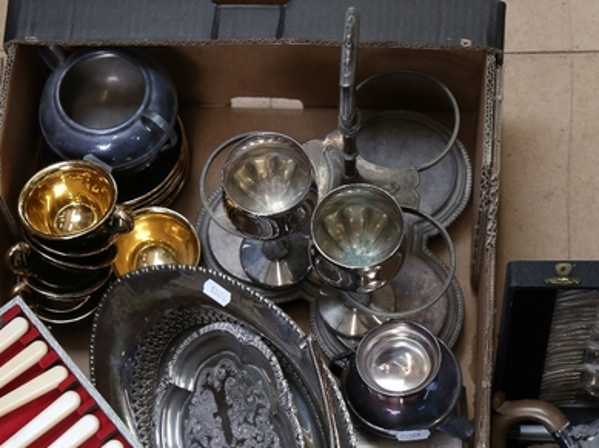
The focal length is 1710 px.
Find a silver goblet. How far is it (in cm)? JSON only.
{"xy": [270, 207], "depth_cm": 147.2}
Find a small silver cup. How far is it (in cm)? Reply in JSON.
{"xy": [358, 237], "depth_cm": 144.3}
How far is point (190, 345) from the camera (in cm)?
141.6
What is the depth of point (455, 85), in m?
1.51
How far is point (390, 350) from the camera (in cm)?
142.9
